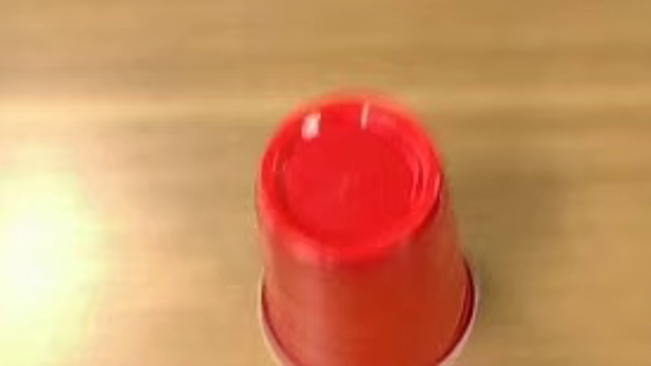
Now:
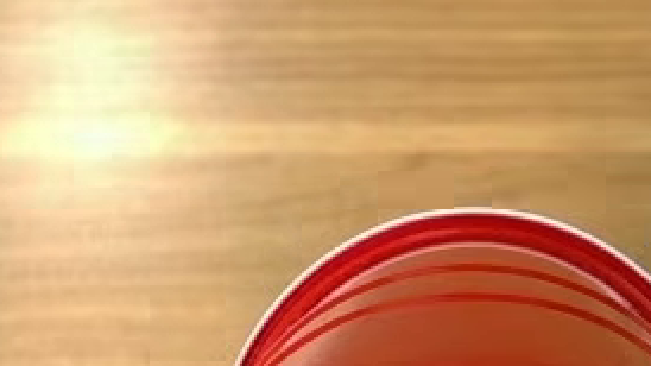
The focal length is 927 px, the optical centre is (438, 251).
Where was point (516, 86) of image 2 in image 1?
[383, 70]
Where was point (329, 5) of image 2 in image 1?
[250, 23]
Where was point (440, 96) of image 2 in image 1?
[330, 77]
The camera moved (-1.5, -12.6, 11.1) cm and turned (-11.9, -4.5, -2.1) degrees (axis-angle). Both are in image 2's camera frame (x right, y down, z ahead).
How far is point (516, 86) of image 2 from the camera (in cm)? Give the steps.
Match in image 1: (383, 70)
Lens distortion: small
Without the rotation = (383, 70) rotated by (11.9, 4.5, 2.1) degrees = (466, -142)
Disparity in y = -142 - 86 = -228 px
Pixels from centre = -142 - 251 = -393 px
Depth = (focal length * move down - pixels from centre * move ahead) / disparity = (927 * (-12.6) - (-393) * 11.1) / (-228) = (-11680.2 - (-4362.3)) / (-228) = -7317.9 / (-228) = 32.1 cm
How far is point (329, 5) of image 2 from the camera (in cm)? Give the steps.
Match in image 1: (250, 23)
Lens distortion: small
Without the rotation = (250, 23) rotated by (11.9, 4.5, 2.1) degrees = (326, -197)
Disparity in y = -197 - 5 = -202 px
Pixels from centre = -197 - 251 = -448 px
Depth = (focal length * move down - pixels from centre * move ahead) / disparity = (927 * (-12.6) - (-448) * 11.1) / (-202) = (-11680.2 - (-4972.8)) / (-202) = -6707.4 / (-202) = 33.2 cm
